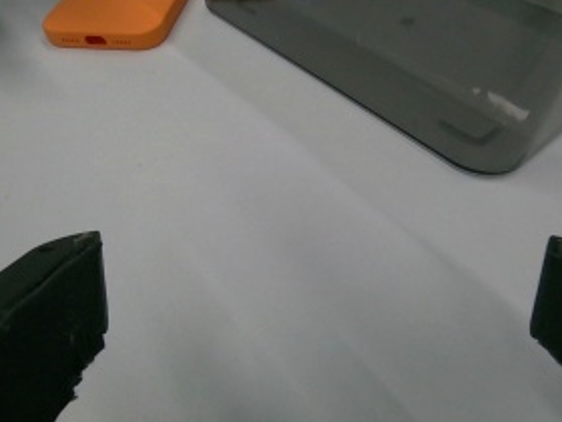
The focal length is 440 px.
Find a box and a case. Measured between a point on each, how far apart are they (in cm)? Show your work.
Box: pixel (452, 43), depth ≈ 24.9 cm
Case: pixel (121, 7), depth ≈ 27.0 cm
Gap in the image plane ≈ 20.0 cm
Depth gap = 27.0 - 24.9 = 2.1 cm
Straight-line distance = √(gap in the image plane² + depth gap²) = √(20.0² + 2.1²) = 20.1 cm
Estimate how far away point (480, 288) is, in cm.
15.1
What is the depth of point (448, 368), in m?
0.134
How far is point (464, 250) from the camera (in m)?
0.161
